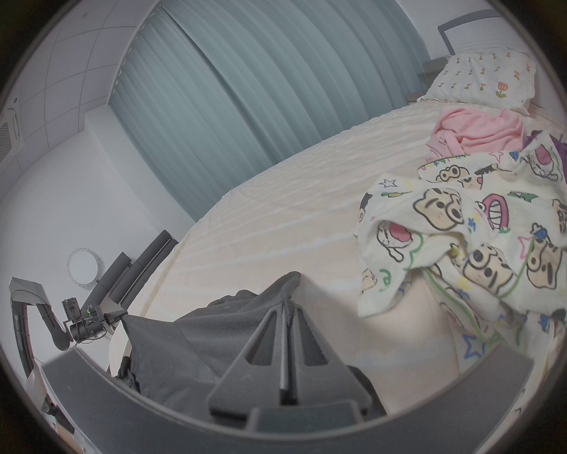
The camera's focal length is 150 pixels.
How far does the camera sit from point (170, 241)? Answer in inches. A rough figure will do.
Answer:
76
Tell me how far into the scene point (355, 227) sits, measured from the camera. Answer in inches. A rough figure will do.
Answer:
8
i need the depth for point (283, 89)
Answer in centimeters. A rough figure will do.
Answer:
97
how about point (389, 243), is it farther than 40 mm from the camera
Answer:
yes
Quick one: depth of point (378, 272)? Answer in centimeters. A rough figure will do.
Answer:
11
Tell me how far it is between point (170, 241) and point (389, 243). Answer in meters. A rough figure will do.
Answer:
2.52
